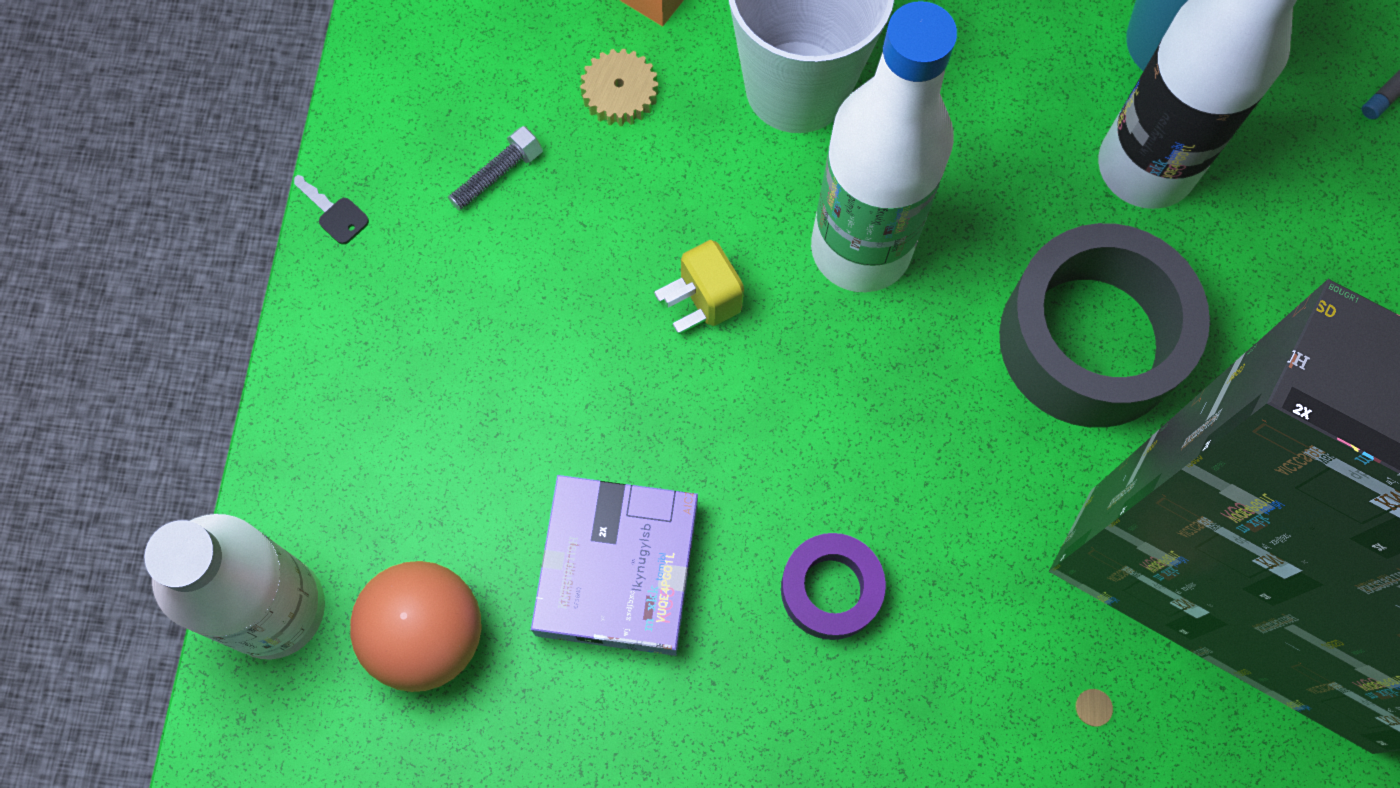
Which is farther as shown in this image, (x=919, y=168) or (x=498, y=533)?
(x=498, y=533)

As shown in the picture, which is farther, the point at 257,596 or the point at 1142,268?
the point at 1142,268

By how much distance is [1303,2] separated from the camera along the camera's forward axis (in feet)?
2.93

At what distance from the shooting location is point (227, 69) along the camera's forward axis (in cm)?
185.1

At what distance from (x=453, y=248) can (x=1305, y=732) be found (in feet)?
1.78

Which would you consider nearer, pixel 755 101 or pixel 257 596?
pixel 257 596

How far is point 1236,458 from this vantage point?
0.53m

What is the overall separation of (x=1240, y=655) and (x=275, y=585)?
0.48 metres

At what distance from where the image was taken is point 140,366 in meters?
1.73

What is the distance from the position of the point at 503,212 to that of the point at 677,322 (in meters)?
0.13

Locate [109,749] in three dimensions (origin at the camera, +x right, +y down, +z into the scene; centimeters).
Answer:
(-65.9, 39.7, 159.1)

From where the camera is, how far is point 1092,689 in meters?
0.76

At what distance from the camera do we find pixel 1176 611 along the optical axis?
0.72 metres

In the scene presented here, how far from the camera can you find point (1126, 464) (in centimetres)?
71.9

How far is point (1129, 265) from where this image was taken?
31.64 inches

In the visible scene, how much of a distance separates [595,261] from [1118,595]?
34.7cm

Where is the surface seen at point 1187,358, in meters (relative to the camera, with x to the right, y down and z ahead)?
(0.263, -0.019, 0.769)

